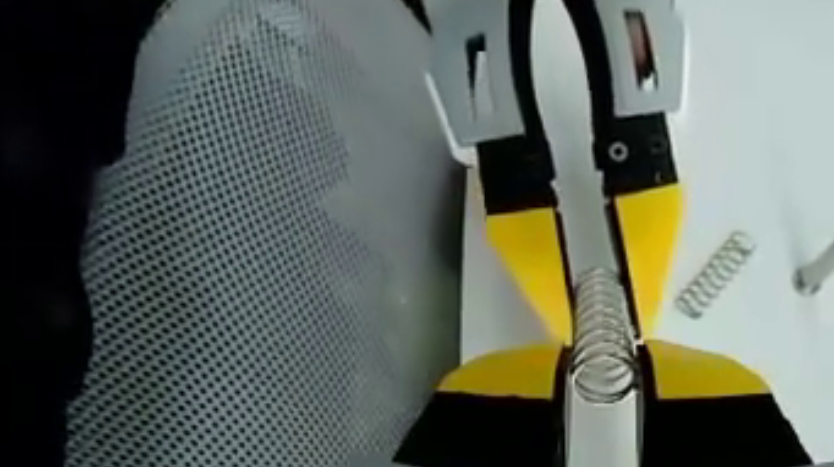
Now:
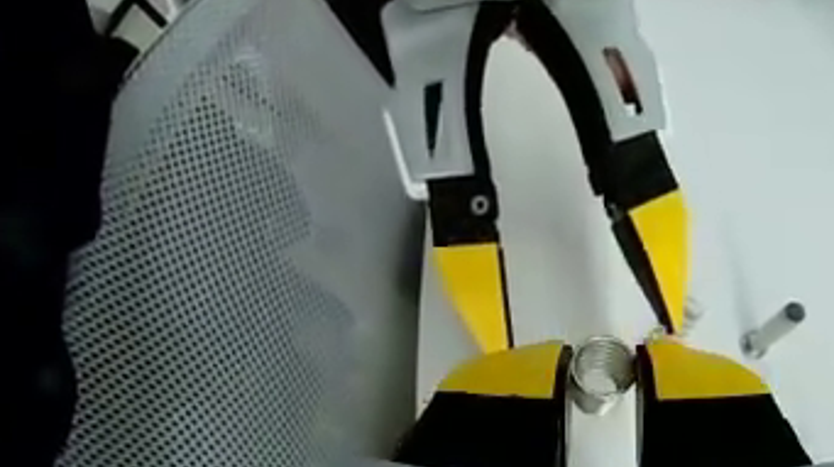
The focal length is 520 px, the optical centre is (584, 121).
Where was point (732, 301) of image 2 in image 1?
[783, 236]
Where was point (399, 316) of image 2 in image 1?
[441, 264]
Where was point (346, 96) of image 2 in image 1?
[382, 41]
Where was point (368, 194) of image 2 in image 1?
[406, 140]
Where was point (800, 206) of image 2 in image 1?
out of view
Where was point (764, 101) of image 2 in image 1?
[803, 39]
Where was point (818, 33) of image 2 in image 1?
out of view
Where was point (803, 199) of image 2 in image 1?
out of view
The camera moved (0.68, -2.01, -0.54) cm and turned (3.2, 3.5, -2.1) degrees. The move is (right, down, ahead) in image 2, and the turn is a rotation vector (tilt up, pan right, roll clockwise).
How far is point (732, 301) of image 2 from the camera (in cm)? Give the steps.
In image 1: (783, 236)
Lens distortion: too large to triangulate
Depth by eye ≈ 28.1 cm
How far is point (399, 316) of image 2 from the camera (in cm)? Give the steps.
In image 1: (441, 264)
Lens distortion: too large to triangulate
Depth by eye ≈ 27.8 cm
